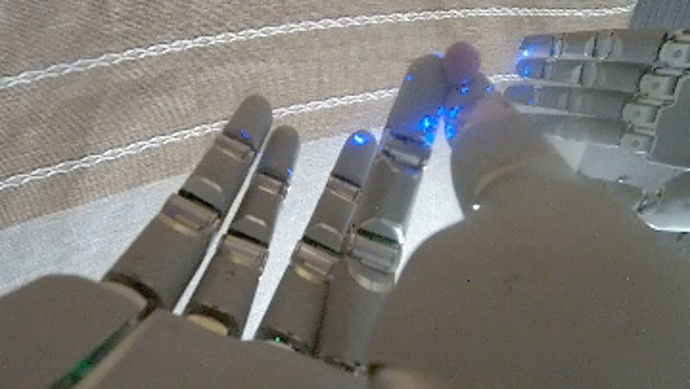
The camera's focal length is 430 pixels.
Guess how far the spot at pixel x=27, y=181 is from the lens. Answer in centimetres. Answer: Depth: 51.4 cm.
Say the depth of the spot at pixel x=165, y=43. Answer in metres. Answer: The spot at pixel x=165, y=43 sits about 0.538 m away.
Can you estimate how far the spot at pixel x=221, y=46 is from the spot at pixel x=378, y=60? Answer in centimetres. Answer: It's about 24.5 cm.
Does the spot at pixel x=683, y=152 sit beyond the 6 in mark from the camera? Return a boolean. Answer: True
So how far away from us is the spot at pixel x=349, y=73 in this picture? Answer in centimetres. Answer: Close to 67.6 cm.
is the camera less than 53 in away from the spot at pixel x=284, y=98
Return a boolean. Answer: True
